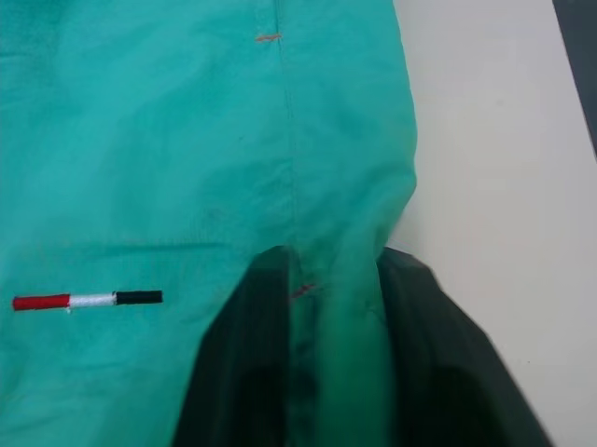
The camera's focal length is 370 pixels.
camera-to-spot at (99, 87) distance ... 129 mm
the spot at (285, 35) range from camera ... 119 mm
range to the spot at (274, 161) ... 107 mm
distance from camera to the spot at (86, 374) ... 103 mm
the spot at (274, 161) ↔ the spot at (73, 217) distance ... 65 mm
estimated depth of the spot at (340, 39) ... 114 mm
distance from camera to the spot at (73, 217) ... 113 mm
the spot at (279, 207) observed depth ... 104 mm
